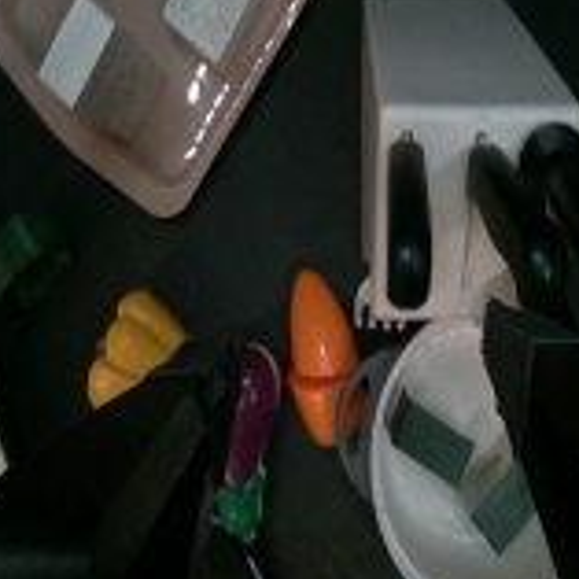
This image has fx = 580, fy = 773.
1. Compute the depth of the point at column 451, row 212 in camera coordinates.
Estimated at 206 mm.
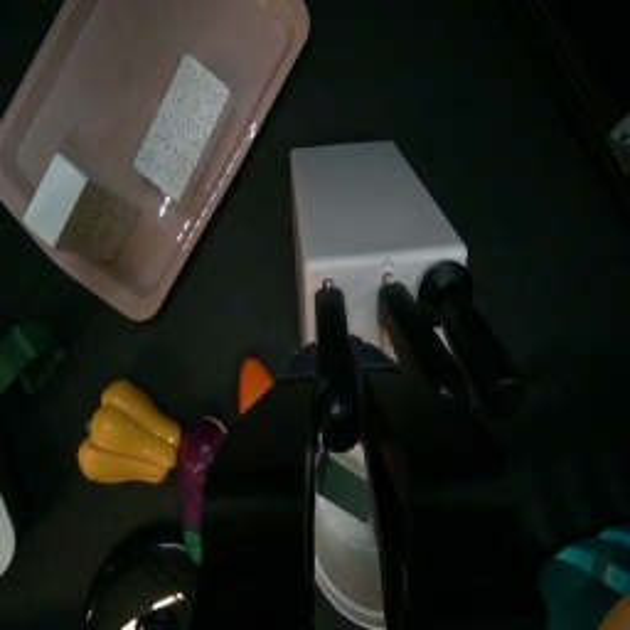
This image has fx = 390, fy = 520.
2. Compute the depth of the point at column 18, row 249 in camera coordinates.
Estimated at 284 mm.
